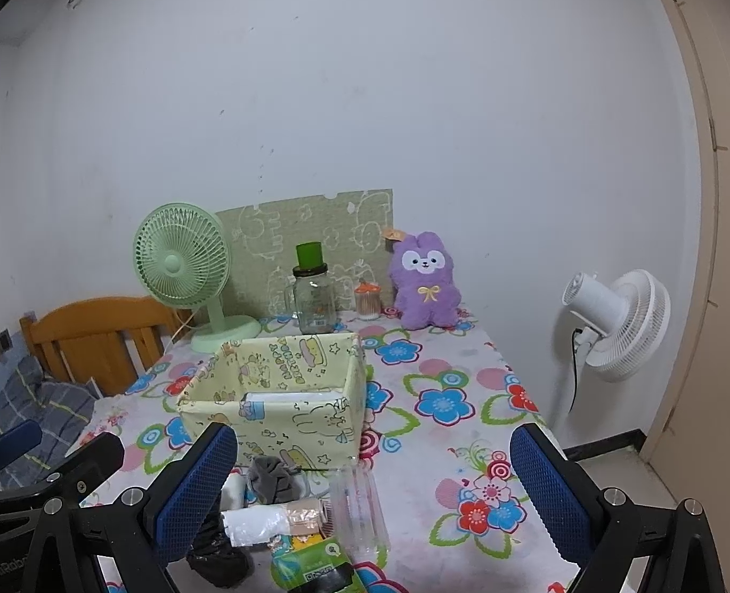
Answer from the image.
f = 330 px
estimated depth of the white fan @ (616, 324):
590 millimeters
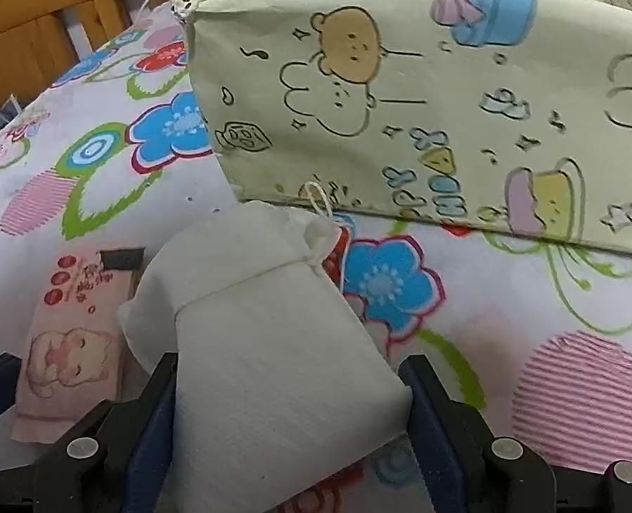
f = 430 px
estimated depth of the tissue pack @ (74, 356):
135 millimeters
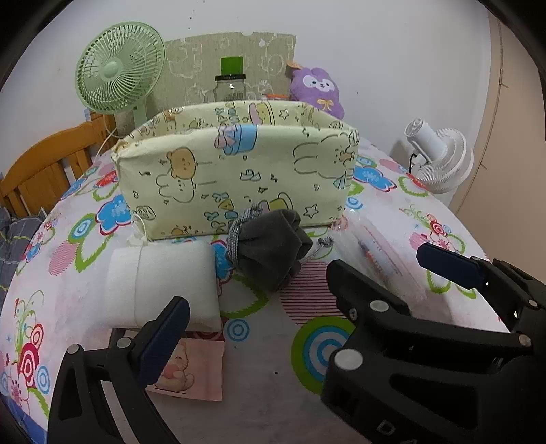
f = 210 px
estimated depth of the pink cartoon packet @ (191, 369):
99 millimeters
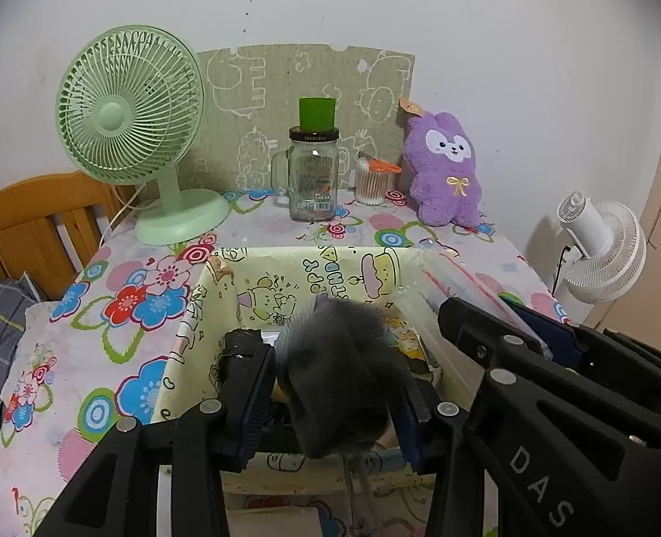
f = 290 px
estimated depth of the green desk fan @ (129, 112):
233 millimeters
